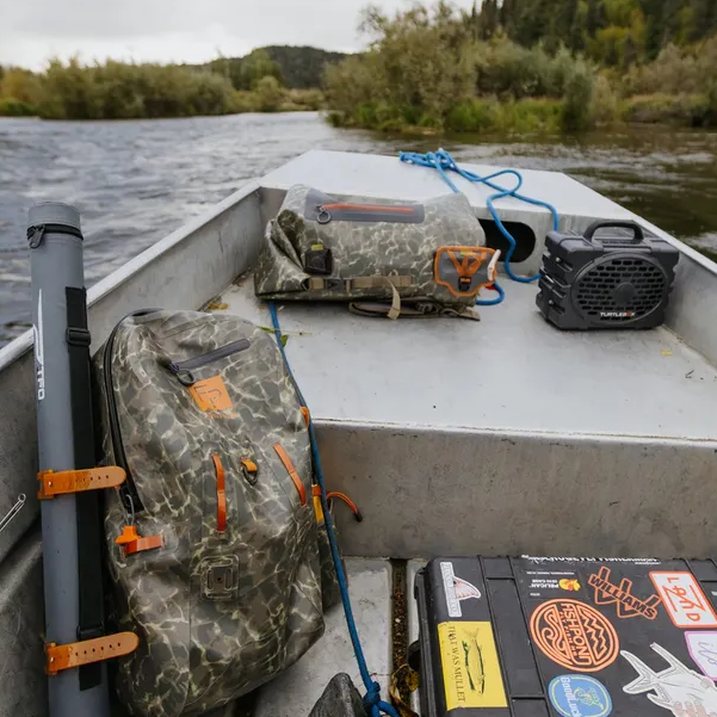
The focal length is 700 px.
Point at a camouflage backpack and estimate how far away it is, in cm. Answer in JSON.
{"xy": [205, 511], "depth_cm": 81.9}
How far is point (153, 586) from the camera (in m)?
0.806
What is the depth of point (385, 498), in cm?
111.4
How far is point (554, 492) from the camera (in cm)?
108.9
